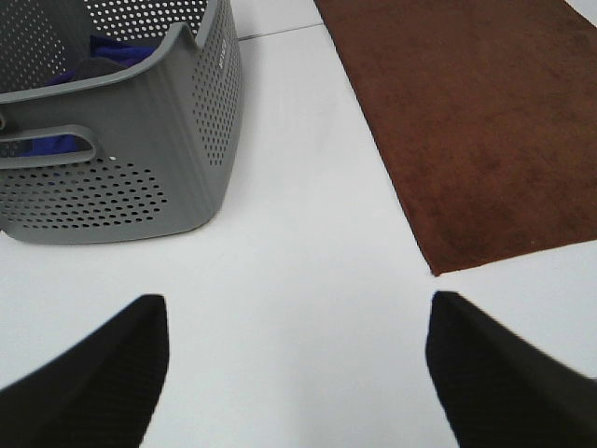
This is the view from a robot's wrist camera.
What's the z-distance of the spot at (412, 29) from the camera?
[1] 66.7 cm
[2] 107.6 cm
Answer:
1
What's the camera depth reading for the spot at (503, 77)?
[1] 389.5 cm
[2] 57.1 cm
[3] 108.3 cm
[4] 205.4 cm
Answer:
2
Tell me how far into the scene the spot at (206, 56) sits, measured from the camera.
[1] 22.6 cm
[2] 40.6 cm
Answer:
2
